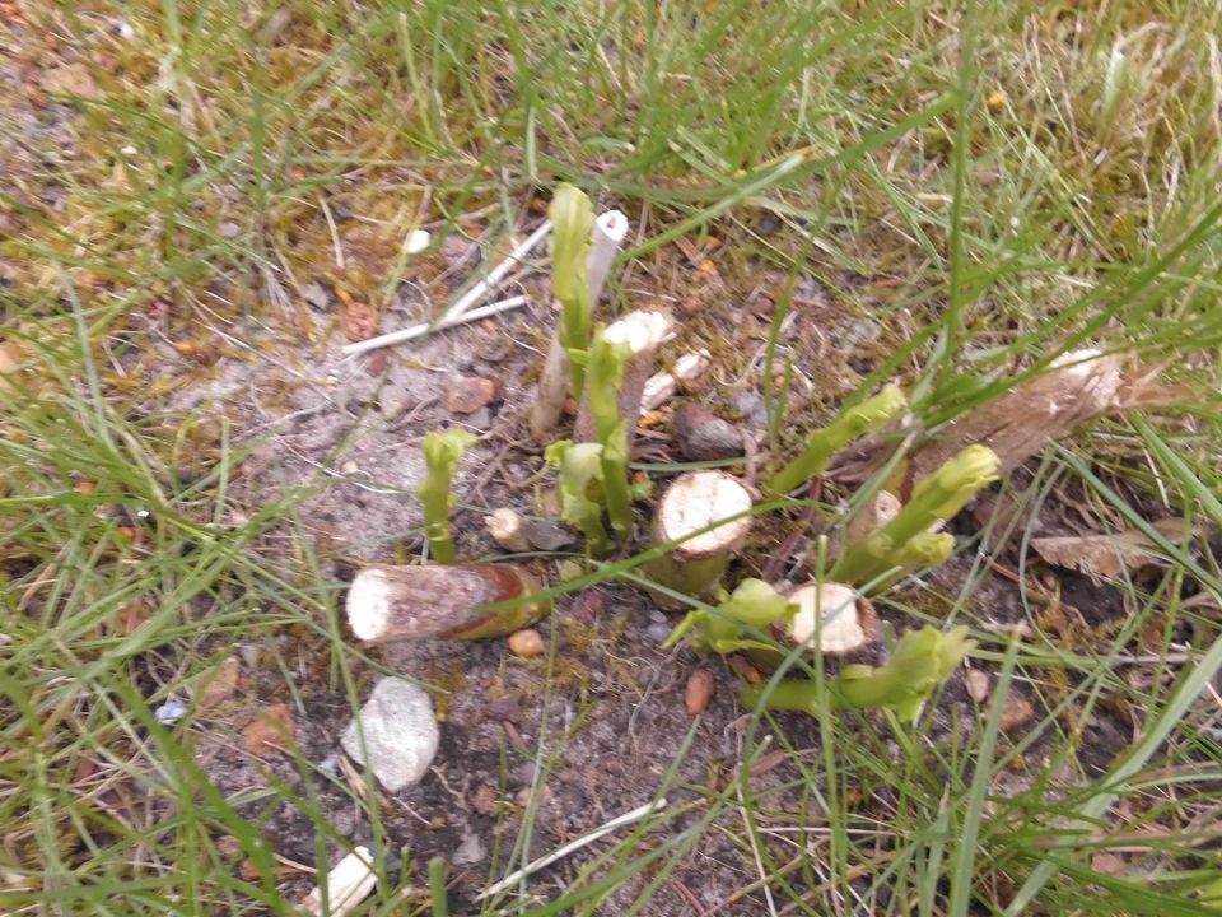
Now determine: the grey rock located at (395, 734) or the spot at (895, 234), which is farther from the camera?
That would be the spot at (895, 234).
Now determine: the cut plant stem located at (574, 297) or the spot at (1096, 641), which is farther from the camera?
That would be the spot at (1096, 641).
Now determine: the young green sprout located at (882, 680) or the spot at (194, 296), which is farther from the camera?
That would be the spot at (194, 296).
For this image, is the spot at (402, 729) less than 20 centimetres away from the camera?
No
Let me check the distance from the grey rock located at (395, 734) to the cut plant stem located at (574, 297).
15.2 centimetres
